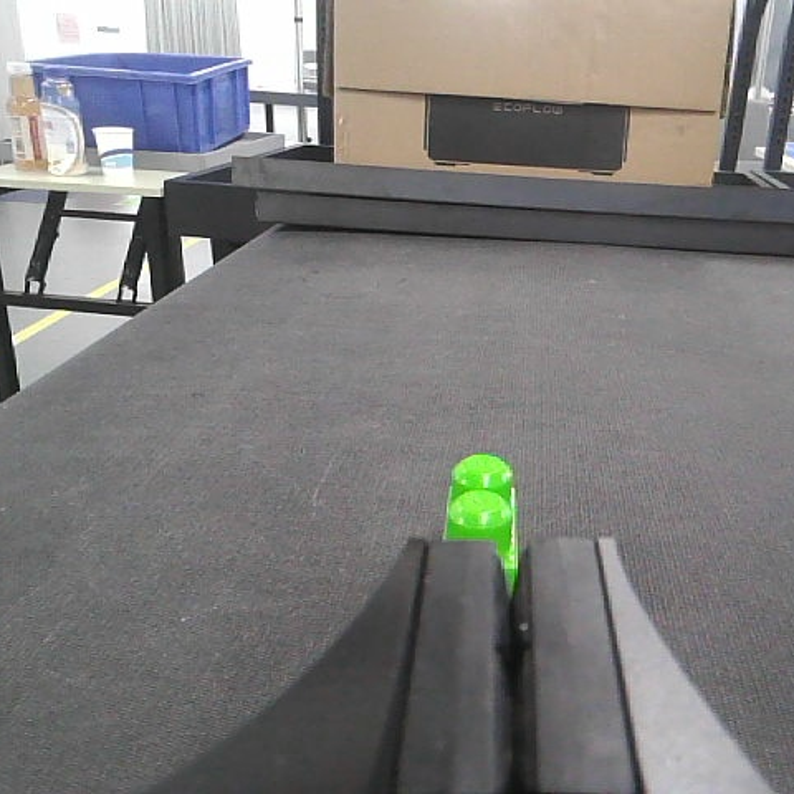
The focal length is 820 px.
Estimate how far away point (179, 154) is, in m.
1.46
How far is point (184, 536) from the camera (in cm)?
38.4
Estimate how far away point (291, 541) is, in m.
0.39
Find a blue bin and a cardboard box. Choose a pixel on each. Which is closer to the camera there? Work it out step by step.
Blue bin: at (186, 103), depth ≈ 148.3 cm
Cardboard box: at (583, 90), depth ≈ 94.0 cm
Depths: 94.0 < 148.3
Closer to the camera: cardboard box
